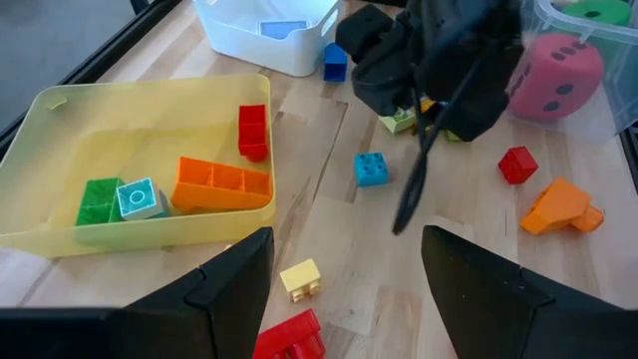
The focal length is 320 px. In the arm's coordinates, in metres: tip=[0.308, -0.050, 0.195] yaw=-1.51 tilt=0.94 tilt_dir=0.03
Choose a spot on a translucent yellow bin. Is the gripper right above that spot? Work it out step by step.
Translucent yellow bin: at (60, 229)
Spot straight below the gripper: (324, 337)
Error right in the picture ≈ -0.226 m
Error up in the picture ≈ 0.072 m
Picture right, in the arm's axes = (cos(yaw), sin(yaw)) = (cos(-1.51), sin(-1.51)) = (0.061, -0.998)
Picture up, in the arm's axes = (-sin(yaw), cos(yaw)) = (0.998, 0.061)
Move = error right × picture right + error up × picture up = -0.226 × (0.061, -0.998) + 0.072 × (0.998, 0.061) = (0.058, 0.230) m
Goal = tip + move = (0.308, -0.050) + (0.058, 0.230) = (0.366, 0.180) m
Length of the move = √(0.058² + 0.230²) = 0.237 m
Lined up (within 0.02 m)? 0.237 ≥ 0.02, so no
